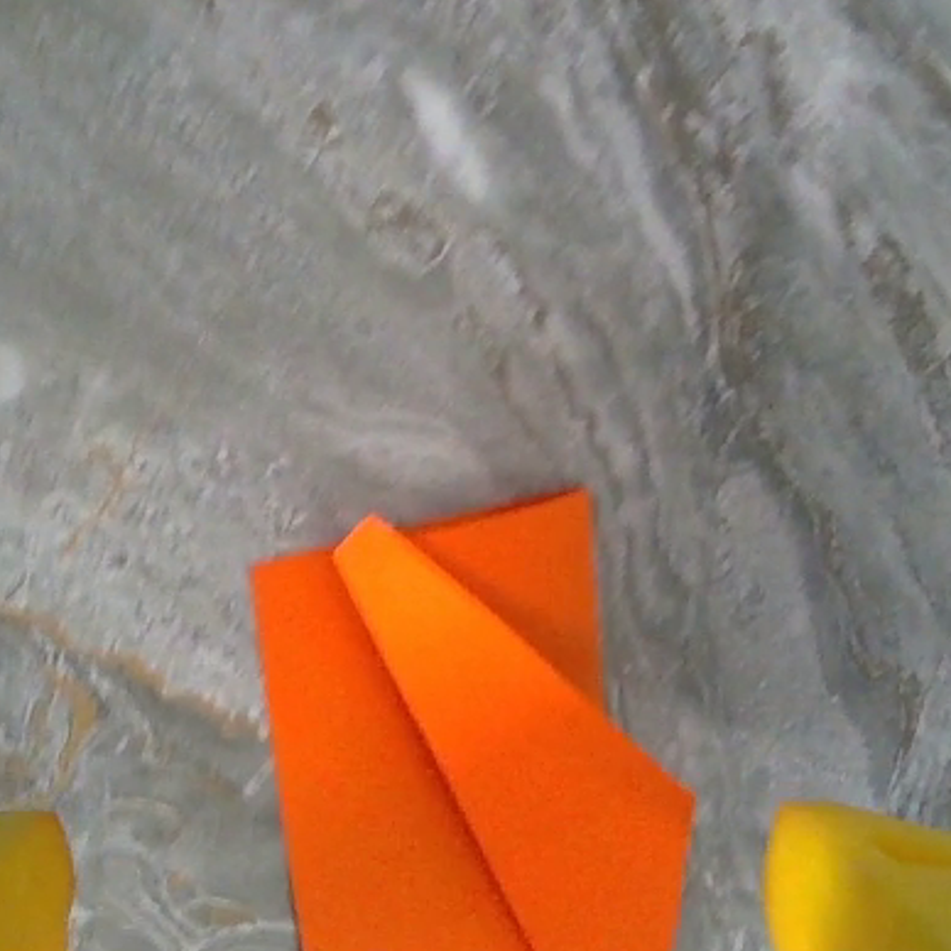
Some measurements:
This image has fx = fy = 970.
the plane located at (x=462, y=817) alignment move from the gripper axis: 12 millimetres right, 94 millimetres down
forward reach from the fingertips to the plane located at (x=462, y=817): 104 millimetres
